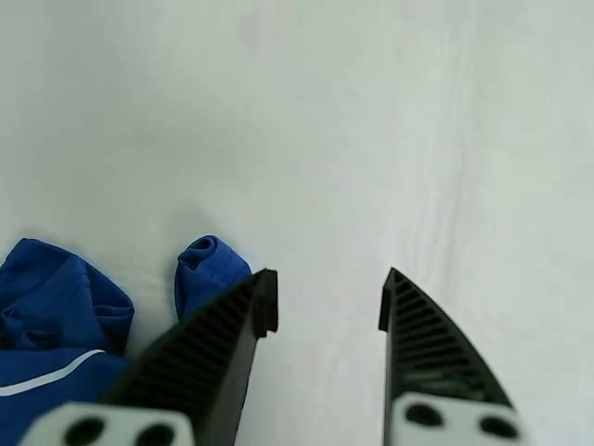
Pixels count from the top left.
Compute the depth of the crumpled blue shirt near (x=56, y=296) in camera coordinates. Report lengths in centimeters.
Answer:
about 23.0 cm
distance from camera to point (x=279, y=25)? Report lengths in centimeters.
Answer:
about 22.7 cm
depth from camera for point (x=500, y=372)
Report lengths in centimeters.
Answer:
about 21.6 cm
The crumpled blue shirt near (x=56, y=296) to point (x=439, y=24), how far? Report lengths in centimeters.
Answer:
about 24.8 cm
